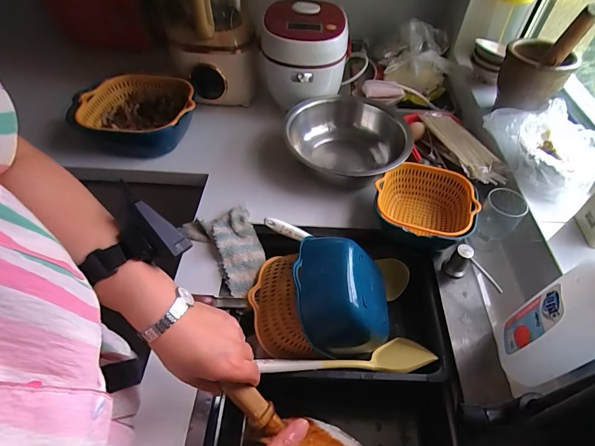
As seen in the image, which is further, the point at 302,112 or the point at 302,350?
the point at 302,112

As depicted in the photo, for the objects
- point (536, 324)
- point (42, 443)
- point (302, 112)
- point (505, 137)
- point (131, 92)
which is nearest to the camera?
point (42, 443)

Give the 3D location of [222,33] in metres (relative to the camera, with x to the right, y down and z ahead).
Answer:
(-0.182, -0.467, 0.856)

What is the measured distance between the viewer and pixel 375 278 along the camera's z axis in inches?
22.72

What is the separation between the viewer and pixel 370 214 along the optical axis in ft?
2.318

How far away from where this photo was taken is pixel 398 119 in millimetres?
759

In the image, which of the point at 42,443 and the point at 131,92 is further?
the point at 131,92

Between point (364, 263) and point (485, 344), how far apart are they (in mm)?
238

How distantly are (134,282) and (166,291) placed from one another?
3.2cm

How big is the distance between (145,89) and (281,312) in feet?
2.258

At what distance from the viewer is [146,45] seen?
104.7 centimetres

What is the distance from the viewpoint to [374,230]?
0.677 m

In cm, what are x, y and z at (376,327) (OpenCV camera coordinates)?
(12.8, 16.6, 53.6)

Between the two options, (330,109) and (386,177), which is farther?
(330,109)

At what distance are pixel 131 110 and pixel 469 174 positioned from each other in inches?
31.38

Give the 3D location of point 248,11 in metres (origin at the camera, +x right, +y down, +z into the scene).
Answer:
(-0.113, -0.497, 0.813)

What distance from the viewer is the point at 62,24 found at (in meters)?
1.111

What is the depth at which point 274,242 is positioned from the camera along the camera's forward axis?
67.7 centimetres

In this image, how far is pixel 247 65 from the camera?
2.770 feet

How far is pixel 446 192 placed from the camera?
0.675 m

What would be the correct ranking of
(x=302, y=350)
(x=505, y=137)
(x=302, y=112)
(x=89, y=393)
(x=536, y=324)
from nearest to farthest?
(x=89, y=393) < (x=536, y=324) < (x=302, y=350) < (x=505, y=137) < (x=302, y=112)

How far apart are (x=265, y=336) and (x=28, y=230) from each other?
0.368 meters

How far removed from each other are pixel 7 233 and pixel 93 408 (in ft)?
0.463
